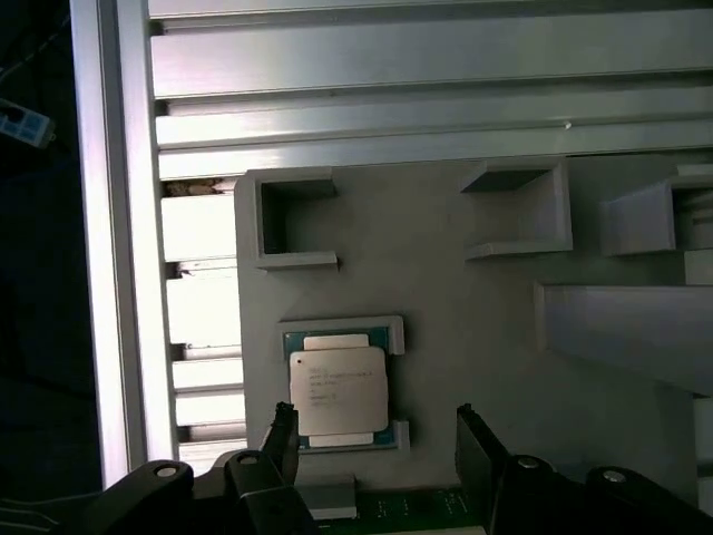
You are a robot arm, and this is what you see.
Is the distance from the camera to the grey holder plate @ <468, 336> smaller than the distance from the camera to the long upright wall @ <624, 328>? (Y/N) N
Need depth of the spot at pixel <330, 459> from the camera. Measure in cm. 20.7 cm
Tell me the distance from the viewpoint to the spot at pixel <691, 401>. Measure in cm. 21.5 cm
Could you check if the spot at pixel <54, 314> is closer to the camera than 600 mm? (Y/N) N
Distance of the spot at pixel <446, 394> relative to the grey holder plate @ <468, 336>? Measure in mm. 30 mm
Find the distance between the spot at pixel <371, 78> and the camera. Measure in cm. 21.6 cm
